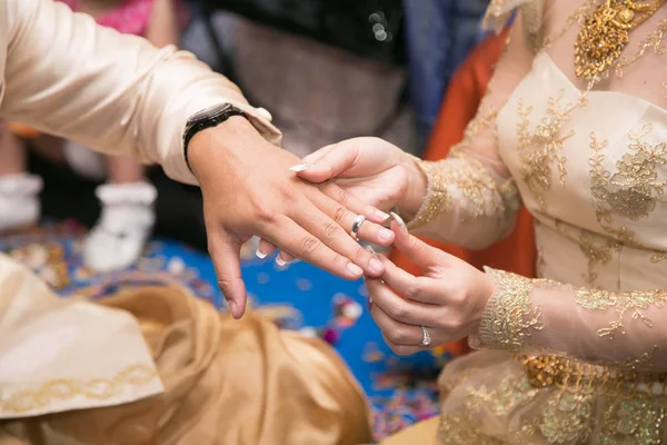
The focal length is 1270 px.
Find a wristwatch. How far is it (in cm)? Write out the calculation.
Location: (207, 122)
Endpoints: (183, 141), (232, 105)
Span in the image = √((232 - 183)² + (141 - 105)²) = 61 px
Physical span ≈ 4.5 cm
Distance = focal length · physical span / span in the image = 1270 · 4.5 / 61 = 93.7 cm
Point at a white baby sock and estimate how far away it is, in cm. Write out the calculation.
Location: (120, 226)
Endpoints: (99, 270), (140, 183)
Span in the image = √((140 - 99)² + (270 - 183)²) = 96 px
Physical span ≈ 13.3 cm
Distance = focal length · physical span / span in the image = 1270 · 13.3 / 96 = 175.9 cm
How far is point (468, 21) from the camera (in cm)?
174.4
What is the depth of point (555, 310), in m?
0.882
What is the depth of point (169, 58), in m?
0.998
